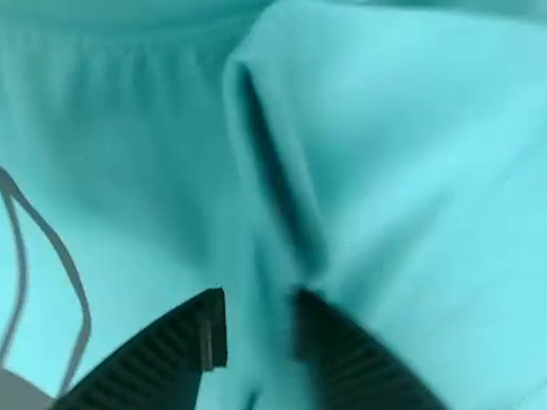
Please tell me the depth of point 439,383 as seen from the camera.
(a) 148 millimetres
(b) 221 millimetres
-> (a)
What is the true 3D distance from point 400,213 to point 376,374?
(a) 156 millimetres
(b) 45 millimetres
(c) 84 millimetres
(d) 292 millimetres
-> (b)
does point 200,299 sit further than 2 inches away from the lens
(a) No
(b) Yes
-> (b)
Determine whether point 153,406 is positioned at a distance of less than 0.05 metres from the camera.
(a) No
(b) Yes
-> (a)
